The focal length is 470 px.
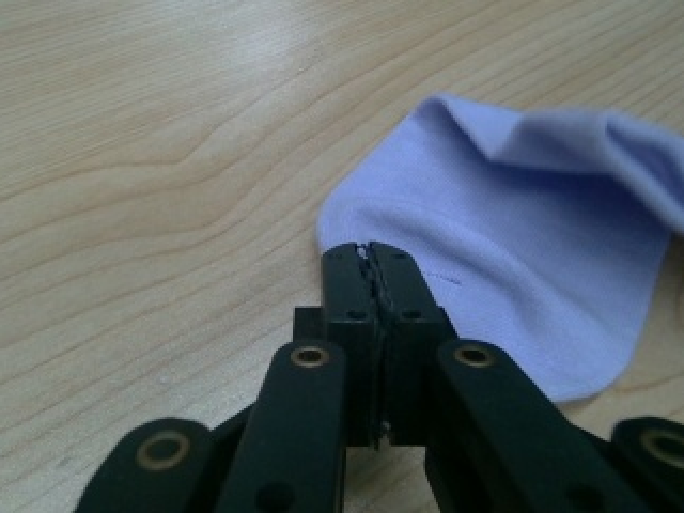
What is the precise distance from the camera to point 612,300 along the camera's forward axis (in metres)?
0.107

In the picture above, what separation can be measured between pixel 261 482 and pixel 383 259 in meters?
0.054

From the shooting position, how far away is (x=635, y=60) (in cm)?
17.8

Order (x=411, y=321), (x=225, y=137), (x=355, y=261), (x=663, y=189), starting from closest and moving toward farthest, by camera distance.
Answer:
(x=411, y=321)
(x=355, y=261)
(x=663, y=189)
(x=225, y=137)

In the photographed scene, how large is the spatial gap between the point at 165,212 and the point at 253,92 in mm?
53

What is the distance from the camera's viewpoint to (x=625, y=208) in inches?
4.55

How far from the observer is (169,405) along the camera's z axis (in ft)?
0.321

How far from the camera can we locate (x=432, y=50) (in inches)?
6.66

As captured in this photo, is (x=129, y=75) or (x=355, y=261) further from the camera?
(x=129, y=75)

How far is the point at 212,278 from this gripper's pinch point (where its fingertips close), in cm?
3.5

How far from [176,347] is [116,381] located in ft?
0.047

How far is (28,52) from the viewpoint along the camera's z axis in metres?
0.148

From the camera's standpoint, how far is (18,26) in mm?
154

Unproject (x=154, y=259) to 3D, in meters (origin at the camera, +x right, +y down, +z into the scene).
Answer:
(-0.047, 0.001, 0.115)

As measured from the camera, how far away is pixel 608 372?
0.320 ft

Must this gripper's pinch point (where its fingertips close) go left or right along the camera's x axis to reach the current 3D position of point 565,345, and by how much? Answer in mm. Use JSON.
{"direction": "right", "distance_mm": 43}

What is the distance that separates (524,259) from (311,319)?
2.08 inches

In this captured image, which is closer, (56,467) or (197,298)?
(56,467)

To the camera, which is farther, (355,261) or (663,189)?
(663,189)

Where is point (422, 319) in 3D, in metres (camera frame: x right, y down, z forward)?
(0.012, 0.010, 0.073)

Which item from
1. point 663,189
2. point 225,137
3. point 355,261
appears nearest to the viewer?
point 355,261

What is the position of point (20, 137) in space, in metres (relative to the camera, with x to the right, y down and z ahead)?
(-0.094, -0.035, 0.130)

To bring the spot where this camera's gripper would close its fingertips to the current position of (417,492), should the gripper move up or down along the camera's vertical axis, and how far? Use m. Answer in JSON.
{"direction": "down", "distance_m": 0.040}

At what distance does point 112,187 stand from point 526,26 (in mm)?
162

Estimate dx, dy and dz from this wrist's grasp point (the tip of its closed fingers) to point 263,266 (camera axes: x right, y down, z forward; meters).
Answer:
(-0.023, -0.005, 0.004)

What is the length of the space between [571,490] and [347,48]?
15.5 cm

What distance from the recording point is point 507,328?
9.9 cm
